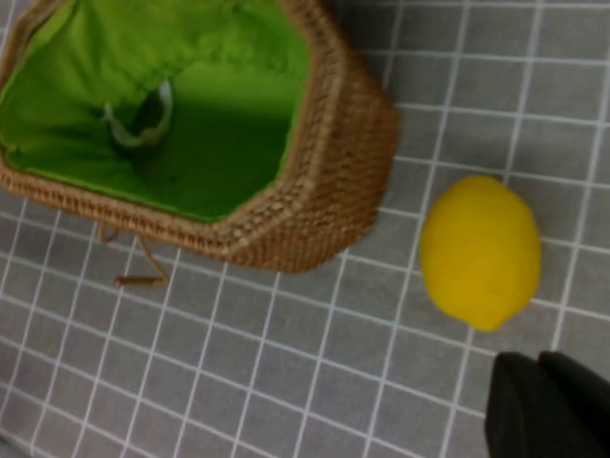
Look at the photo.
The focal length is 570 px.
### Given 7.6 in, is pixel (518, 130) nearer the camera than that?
no

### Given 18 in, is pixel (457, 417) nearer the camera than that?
yes

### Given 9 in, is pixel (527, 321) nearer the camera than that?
no

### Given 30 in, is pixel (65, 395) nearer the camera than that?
yes

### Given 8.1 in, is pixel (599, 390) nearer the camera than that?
yes

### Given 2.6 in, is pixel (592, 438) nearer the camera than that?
no

